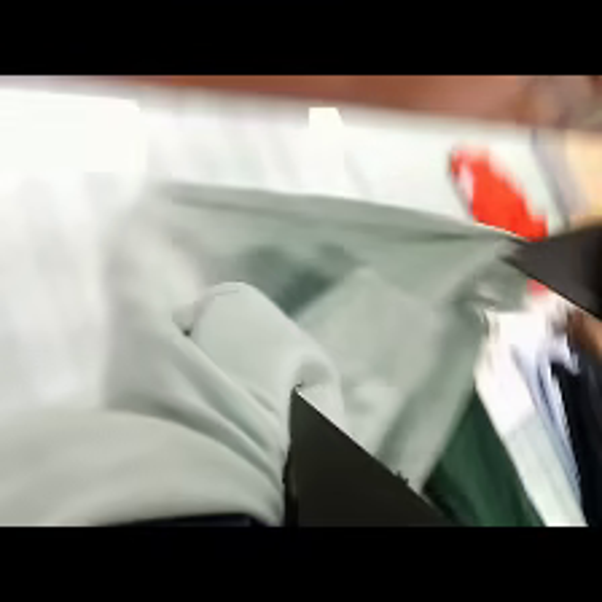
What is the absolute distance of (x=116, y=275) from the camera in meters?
0.599

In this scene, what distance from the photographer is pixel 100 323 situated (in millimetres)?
575

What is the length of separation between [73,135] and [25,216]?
0.106 m

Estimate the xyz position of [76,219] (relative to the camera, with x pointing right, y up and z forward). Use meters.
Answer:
(-0.187, 0.085, 0.591)

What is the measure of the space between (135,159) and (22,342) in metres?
0.234

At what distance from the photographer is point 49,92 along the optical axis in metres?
0.620

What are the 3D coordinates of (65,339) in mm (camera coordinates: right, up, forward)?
(-182, -24, 549)

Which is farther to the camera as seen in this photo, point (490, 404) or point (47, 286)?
point (490, 404)

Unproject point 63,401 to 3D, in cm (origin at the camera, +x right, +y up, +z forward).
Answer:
(-17.7, -7.4, 52.5)

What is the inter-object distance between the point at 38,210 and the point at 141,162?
5.22 inches

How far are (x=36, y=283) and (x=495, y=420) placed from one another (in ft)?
2.178

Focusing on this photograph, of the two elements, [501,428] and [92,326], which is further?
[501,428]

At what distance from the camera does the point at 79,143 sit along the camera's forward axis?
2.022 ft

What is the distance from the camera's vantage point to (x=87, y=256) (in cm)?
58.9

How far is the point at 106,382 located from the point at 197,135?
0.321 m

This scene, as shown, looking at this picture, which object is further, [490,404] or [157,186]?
[490,404]

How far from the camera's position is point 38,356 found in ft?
1.730

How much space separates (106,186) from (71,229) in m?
0.064

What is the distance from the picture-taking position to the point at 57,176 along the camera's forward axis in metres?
0.591

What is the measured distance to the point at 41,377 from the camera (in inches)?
20.59

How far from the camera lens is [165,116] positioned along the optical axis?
27.89 inches
